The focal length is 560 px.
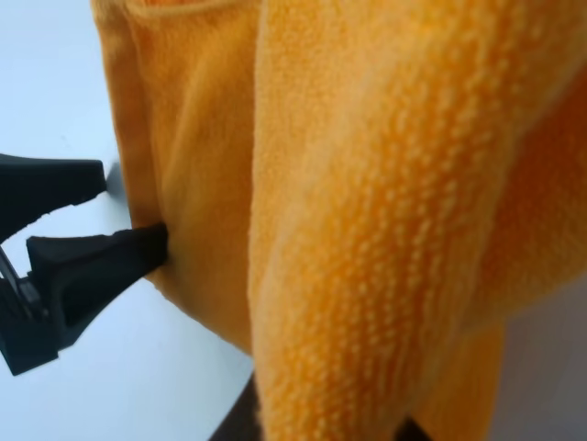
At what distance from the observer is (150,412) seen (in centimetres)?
33.2

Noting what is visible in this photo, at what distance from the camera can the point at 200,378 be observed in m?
0.300

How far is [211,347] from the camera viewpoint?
11.50 inches

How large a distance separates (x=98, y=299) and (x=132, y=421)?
0.118 meters

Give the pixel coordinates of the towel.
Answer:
[367, 212]

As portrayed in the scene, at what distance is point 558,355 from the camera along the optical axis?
7.34 inches

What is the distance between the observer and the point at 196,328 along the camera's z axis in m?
0.299

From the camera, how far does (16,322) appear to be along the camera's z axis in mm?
242

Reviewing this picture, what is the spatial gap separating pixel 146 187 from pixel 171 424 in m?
0.135

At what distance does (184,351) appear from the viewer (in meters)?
0.307

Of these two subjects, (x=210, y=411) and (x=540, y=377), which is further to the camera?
(x=210, y=411)

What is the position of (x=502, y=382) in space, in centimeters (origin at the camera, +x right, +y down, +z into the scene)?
(7.2, 5.6, 19.7)

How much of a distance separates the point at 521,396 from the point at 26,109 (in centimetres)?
36.3

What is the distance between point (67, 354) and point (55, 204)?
0.382 feet

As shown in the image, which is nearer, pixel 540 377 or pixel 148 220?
pixel 540 377

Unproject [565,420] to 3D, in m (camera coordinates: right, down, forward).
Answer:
(0.089, 0.066, 0.187)

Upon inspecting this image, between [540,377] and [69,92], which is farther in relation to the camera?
[69,92]

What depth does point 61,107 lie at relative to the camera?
36.6cm
